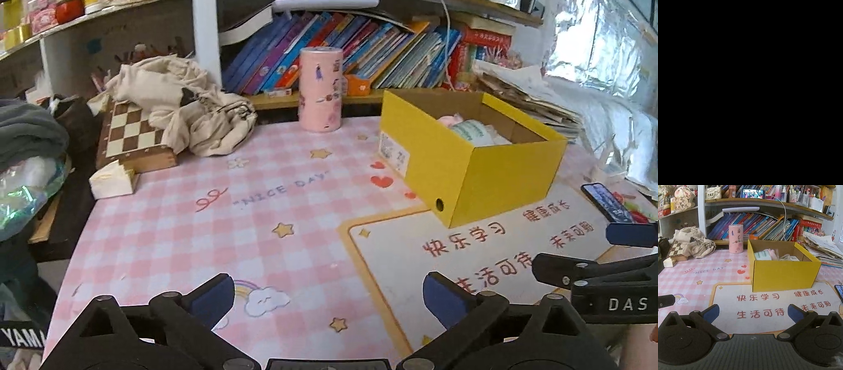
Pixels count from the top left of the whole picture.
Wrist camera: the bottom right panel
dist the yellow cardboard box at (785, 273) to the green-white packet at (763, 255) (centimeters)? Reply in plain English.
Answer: Between the yellow cardboard box at (785, 273) and the green-white packet at (763, 255), the distance is 8.8 cm.
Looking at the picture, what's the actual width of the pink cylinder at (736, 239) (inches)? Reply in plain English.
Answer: The estimated width of the pink cylinder at (736, 239) is 3.3 in.
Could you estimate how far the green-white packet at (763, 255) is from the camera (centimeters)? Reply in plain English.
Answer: The green-white packet at (763, 255) appears at a camera distance of 30.8 cm.
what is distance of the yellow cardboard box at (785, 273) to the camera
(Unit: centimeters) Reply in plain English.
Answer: In camera coordinates, the yellow cardboard box at (785, 273) has a depth of 32.1 cm.
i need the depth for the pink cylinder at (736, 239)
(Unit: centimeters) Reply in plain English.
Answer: The pink cylinder at (736, 239) has a depth from the camera of 55.2 cm.
